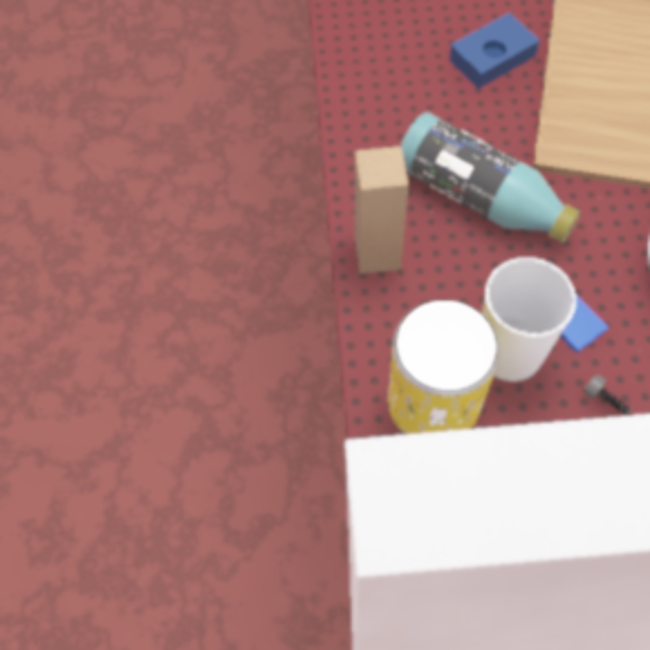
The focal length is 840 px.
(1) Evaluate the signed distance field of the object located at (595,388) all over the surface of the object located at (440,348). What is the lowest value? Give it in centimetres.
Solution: 8.3
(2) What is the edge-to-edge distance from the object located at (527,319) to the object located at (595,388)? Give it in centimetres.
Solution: 3.9
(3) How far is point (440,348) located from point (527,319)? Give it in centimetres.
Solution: 14.9
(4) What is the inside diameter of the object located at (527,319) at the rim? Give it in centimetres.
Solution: 6.3
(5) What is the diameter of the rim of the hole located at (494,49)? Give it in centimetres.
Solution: 2.4
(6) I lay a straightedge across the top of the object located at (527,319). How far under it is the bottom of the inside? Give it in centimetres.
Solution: 8.9
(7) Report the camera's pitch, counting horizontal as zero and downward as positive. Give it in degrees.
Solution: 63
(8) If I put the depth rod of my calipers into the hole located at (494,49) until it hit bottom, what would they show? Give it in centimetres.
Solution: 1.0
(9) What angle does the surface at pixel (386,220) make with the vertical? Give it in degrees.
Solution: 0
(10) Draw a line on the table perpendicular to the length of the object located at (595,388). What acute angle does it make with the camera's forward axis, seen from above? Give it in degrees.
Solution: 44
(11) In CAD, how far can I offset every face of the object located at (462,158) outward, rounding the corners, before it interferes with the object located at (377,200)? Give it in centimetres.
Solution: 5.1
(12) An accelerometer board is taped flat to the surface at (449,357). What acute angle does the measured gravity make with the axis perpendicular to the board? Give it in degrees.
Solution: 0
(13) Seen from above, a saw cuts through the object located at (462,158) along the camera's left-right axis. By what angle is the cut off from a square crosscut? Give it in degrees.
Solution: 50
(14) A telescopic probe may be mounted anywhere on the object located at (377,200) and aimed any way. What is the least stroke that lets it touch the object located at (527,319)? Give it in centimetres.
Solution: 8.6
